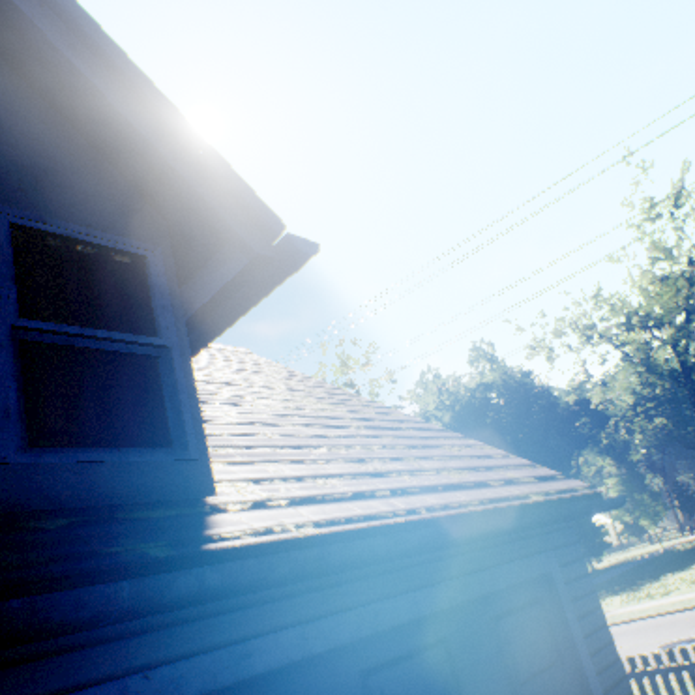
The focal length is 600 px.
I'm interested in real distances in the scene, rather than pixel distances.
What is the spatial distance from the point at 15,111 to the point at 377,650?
3.95 m

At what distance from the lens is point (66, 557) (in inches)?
100

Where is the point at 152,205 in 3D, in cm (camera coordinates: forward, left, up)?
(437, 129, 94)

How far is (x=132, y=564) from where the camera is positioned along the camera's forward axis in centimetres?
263

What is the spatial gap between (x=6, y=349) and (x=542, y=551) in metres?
4.52

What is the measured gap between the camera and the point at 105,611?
7.60 feet

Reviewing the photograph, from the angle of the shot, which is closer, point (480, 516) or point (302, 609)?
point (302, 609)

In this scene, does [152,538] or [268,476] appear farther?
[268,476]

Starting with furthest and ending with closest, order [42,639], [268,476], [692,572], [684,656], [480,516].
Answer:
1. [692,572]
2. [684,656]
3. [480,516]
4. [268,476]
5. [42,639]

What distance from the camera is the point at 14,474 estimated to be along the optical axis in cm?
295

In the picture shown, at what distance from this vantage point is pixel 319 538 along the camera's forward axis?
11.1 feet

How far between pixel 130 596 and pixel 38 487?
0.92 metres

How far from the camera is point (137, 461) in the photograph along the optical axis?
338cm

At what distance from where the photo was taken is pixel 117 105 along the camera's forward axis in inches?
151

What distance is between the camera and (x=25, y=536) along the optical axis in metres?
2.65

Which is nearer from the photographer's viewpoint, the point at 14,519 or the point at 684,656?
the point at 14,519

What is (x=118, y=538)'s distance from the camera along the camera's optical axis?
110 inches

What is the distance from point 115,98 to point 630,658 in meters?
9.03

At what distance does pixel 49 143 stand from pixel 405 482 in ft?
11.0

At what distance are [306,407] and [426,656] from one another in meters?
3.67

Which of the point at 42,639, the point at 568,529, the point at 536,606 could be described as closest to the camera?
the point at 42,639

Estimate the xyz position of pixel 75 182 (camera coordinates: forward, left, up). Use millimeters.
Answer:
(4038, 1643, 987)

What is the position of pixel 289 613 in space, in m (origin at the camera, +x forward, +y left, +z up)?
(3.28, 0.31, -1.50)
